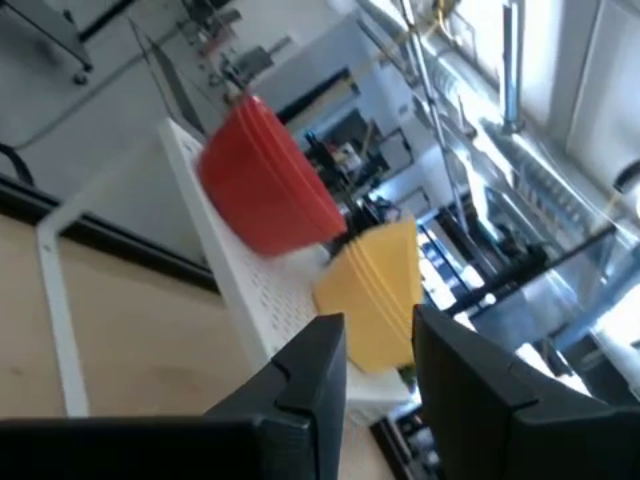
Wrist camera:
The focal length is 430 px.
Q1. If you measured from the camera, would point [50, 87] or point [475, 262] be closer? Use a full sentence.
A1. Looking at point [50, 87] and point [475, 262], what sits nearer the lens is point [50, 87].

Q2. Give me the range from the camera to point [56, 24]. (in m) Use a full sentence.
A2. The picture puts point [56, 24] at a depth of 2.39 m.

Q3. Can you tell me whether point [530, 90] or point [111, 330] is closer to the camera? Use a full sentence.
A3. Of point [111, 330] and point [530, 90], the one nearer the lens is point [111, 330].

